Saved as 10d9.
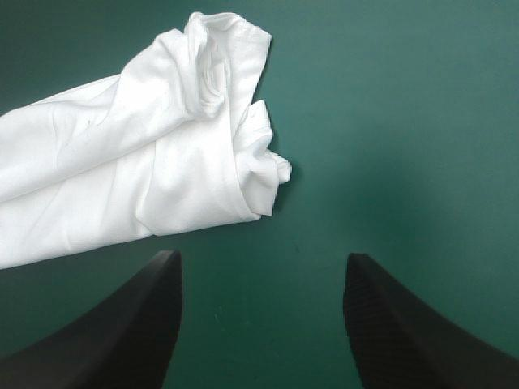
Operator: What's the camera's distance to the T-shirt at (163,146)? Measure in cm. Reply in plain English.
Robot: Looking through the camera, the T-shirt at (163,146) is about 27.8cm away.
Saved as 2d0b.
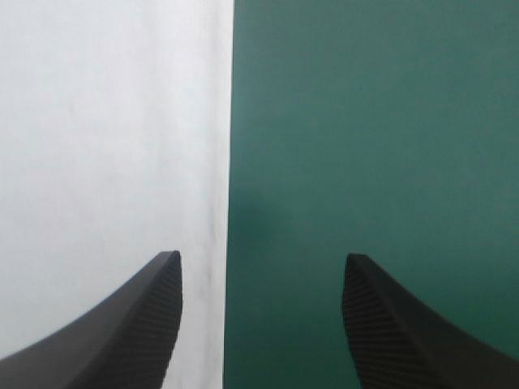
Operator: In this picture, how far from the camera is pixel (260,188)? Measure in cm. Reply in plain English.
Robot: In camera coordinates, pixel (260,188) has a depth of 25.6cm.
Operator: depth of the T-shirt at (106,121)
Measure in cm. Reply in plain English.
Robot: The T-shirt at (106,121) appears at a camera distance of 23.9cm.
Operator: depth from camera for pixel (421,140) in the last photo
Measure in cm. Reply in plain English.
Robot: Relative to the camera, pixel (421,140) in the last photo sits at a depth of 27.1cm.
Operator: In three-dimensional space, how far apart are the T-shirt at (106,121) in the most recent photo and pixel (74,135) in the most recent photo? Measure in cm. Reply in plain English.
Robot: The T-shirt at (106,121) in the most recent photo and pixel (74,135) in the most recent photo are 2.0cm apart.
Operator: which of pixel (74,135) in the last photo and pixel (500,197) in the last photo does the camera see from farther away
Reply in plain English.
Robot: Of pixel (74,135) in the last photo and pixel (500,197) in the last photo, the one farther from the camera is pixel (500,197) in the last photo.
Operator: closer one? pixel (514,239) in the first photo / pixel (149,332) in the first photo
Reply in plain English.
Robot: Comparing pixel (514,239) in the first photo and pixel (149,332) in the first photo, the smaller distance from the camera belongs to pixel (149,332) in the first photo.
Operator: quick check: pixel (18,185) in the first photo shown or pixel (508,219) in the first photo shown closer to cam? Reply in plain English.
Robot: Of pixel (18,185) in the first photo shown and pixel (508,219) in the first photo shown, the shallower in depth is pixel (508,219) in the first photo shown.
